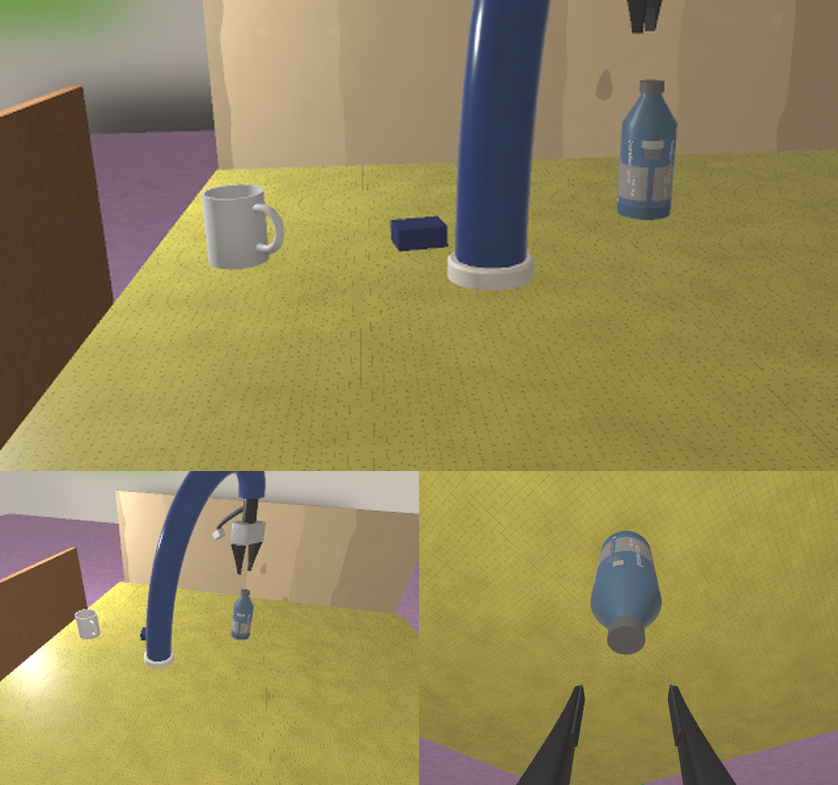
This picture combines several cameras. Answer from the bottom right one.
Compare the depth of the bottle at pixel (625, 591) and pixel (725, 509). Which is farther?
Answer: Pixel (725, 509).
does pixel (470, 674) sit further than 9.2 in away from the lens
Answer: Yes.
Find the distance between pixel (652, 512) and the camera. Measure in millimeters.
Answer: 289 mm.
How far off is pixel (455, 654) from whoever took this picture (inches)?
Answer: 17.0 in.
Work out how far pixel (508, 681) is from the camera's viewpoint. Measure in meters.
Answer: 0.478 m.
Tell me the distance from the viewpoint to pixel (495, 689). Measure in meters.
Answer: 0.493 m.
